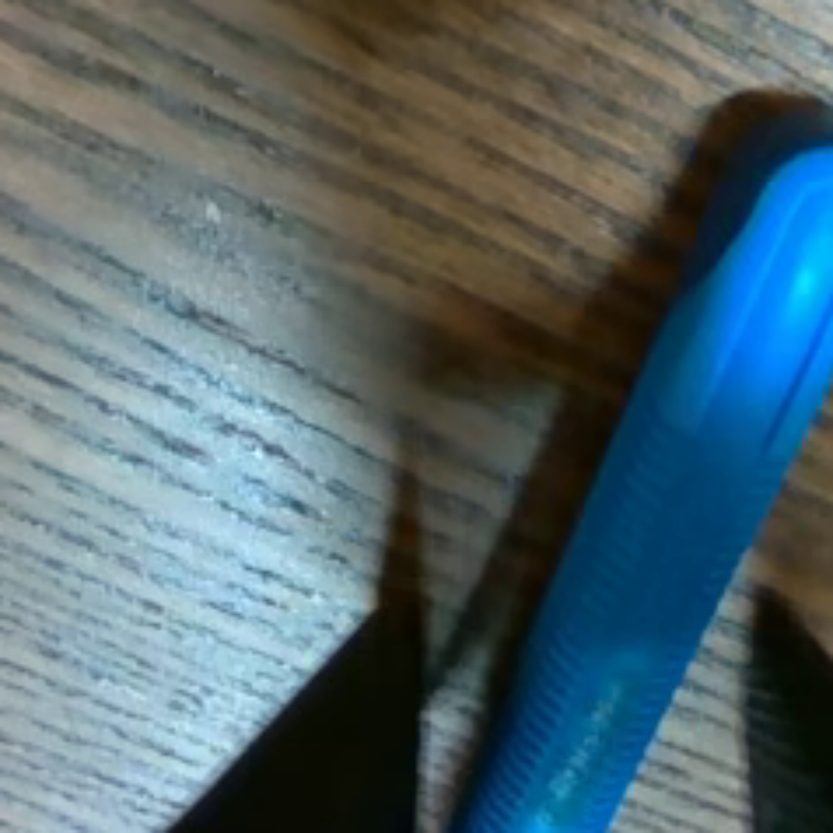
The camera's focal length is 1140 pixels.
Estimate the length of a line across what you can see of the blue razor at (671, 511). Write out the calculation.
Real span ≈ 1.1 cm
Endpoints: (598, 479), (748, 546)
Apparent span = √((748 - 598)² + (546 - 479)²) = 164 px
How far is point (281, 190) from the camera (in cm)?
7.8
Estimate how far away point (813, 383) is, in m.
0.070
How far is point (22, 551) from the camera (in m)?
0.092
